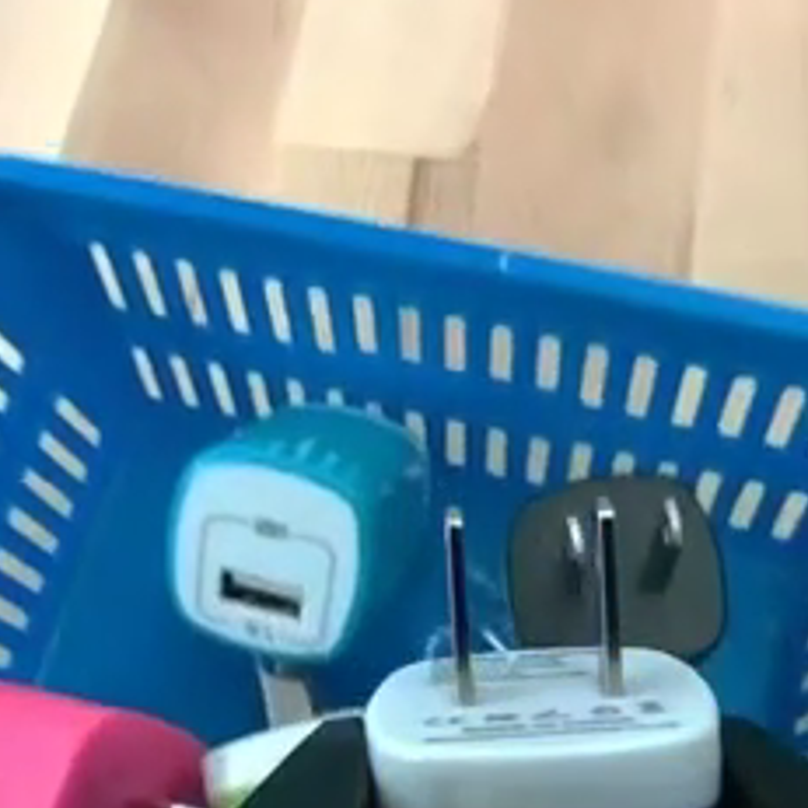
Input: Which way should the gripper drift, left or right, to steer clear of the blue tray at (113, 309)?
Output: right
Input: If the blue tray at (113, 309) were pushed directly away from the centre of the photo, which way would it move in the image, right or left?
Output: left
